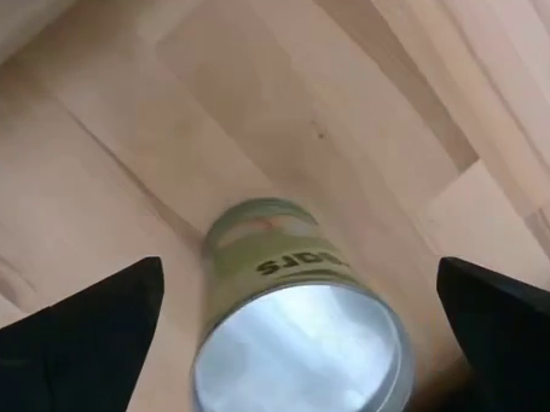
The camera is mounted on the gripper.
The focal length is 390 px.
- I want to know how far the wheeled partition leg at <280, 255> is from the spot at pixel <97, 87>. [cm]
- can't see any wheeled partition leg
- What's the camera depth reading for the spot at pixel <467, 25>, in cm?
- 20.0 centimetres
